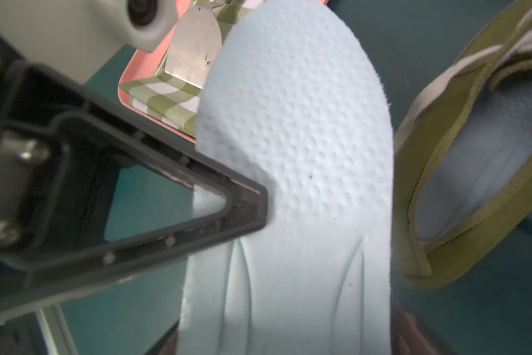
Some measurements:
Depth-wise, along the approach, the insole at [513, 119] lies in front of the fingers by 0.129 meters.
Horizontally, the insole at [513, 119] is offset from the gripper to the right.
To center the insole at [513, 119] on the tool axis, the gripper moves 0.184 meters to the right and 0.051 meters up.
